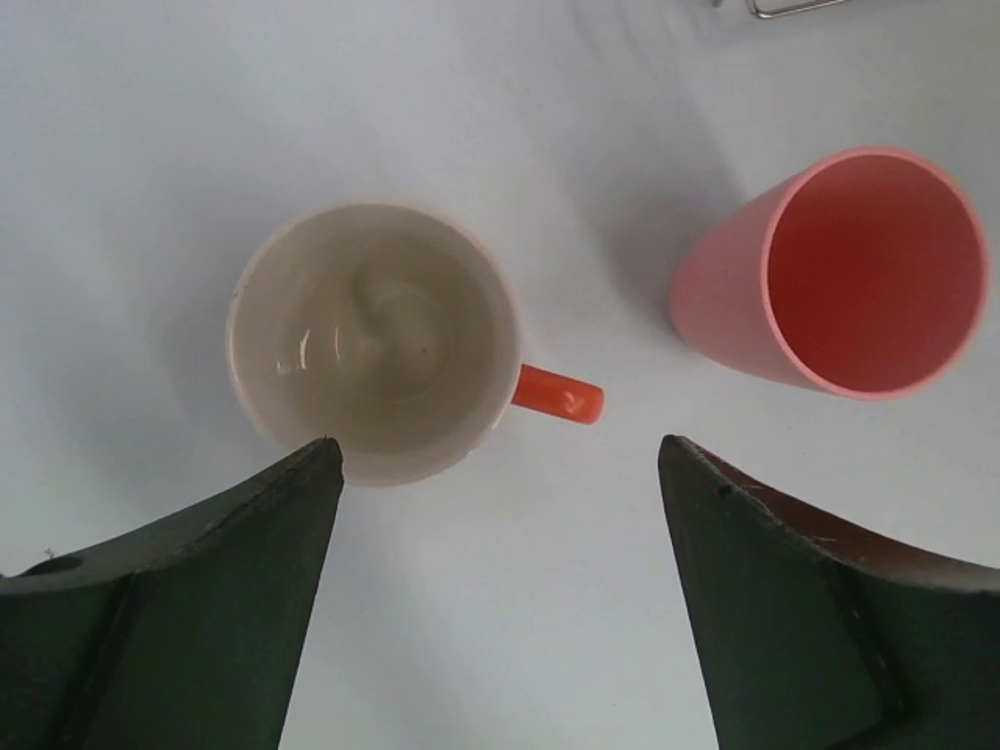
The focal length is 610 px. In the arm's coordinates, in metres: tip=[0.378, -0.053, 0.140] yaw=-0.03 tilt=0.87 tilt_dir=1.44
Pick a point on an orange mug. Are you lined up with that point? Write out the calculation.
Orange mug: pixel (372, 341)
Where the gripper would land if lowered straight down: (488, 440)
Error right in the image ≈ -0.042 m
Error up in the image ≈ 0.034 m
Image right, in the arm's axes = (cos(yaw), sin(yaw)) = (cos(-0.03), sin(-0.03)) = (1.000, -0.030)
Image up, in the arm's axes = (-sin(yaw), cos(yaw)) = (0.030, 1.000)
Move = error right · image right + error up · image up = -0.042 · (1.000, -0.030) + 0.034 · (0.030, 1.000) = (-0.041, 0.035) m
Target = tip + move = (0.378, -0.053) + (-0.041, 0.035) = (0.337, -0.018) m
Length of the move = √((-0.041)² + 0.035²) = 0.054 m
Lined up (within 0.02 m)? 0.054 ≥ 0.02, so no
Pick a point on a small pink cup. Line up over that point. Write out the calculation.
Small pink cup: pixel (852, 275)
Where the gripper would land if lowered straight down: (488, 440)
Error right in the image ≈ 0.150 m
Error up in the image ≈ 0.057 m
Image right, in the arm's axes = (cos(yaw), sin(yaw)) = (cos(-0.03), sin(-0.03)) = (1.000, -0.030)
Image up, in the arm's axes = (-sin(yaw), cos(yaw)) = (0.030, 1.000)
Move = error right · image right + error up · image up = 0.150 · (1.000, -0.030) + 0.057 · (0.030, 1.000) = (0.152, 0.053) m
Target = tip + move = (0.378, -0.053) + (0.152, 0.053) = (0.530, 0.000) m
Length of the move = √(0.152² + 0.053²) = 0.161 m
Lined up already (within 0.02 m)? 0.161 ≥ 0.02, so no
